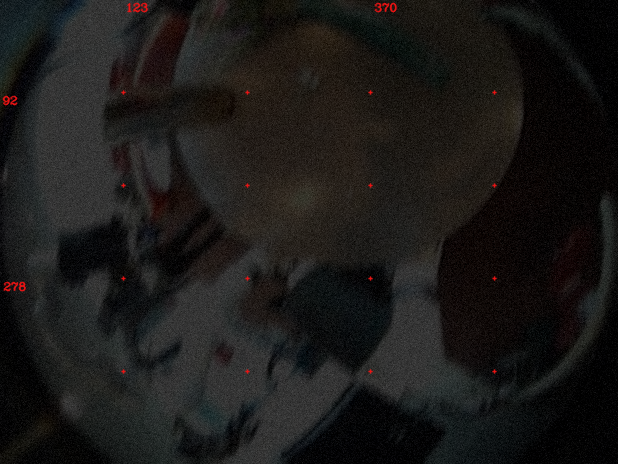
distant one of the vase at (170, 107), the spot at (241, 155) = spot at (241, 155)
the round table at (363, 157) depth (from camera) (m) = 0.27
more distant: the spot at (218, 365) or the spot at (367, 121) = spot at (218, 365)
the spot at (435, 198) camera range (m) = 0.24
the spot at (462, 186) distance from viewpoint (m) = 0.21
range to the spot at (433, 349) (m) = 0.17
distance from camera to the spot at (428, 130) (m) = 0.20
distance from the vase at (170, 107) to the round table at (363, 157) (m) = 0.36
